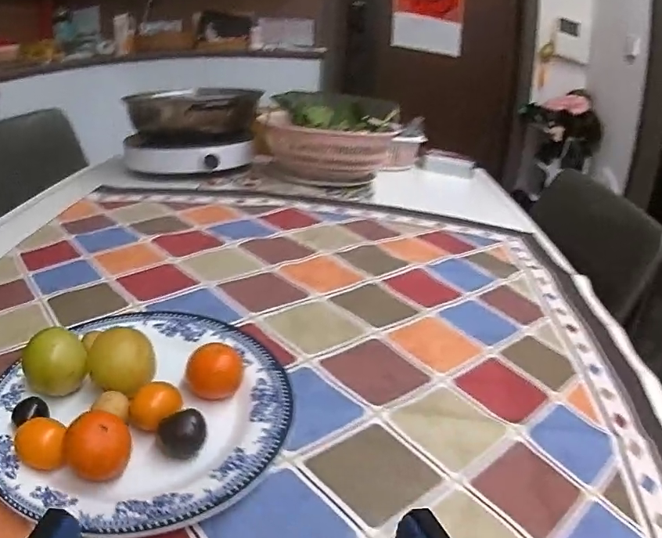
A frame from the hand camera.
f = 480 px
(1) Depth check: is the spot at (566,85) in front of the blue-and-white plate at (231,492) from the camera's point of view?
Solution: no
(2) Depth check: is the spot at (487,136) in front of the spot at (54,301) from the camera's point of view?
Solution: no
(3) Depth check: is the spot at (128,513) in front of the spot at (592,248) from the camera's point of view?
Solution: yes
